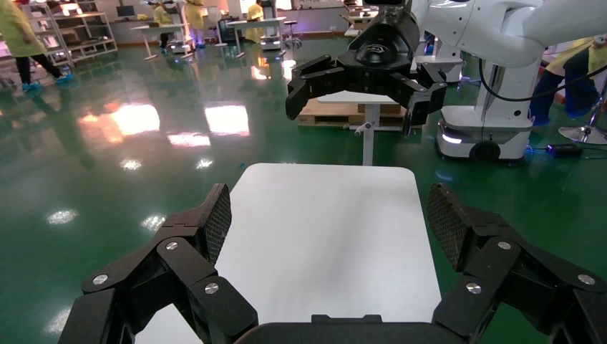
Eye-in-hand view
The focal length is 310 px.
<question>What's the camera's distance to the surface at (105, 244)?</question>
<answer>Approximately 5.3 feet</answer>
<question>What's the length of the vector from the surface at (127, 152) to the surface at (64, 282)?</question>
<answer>Approximately 4.0 feet</answer>
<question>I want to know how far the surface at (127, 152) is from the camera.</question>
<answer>Approximately 7.8 feet</answer>
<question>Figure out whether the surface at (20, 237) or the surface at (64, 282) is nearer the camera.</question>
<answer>The surface at (64, 282)</answer>
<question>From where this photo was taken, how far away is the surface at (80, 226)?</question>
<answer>Approximately 5.6 feet</answer>
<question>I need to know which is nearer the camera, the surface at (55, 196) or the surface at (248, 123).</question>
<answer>The surface at (55, 196)</answer>
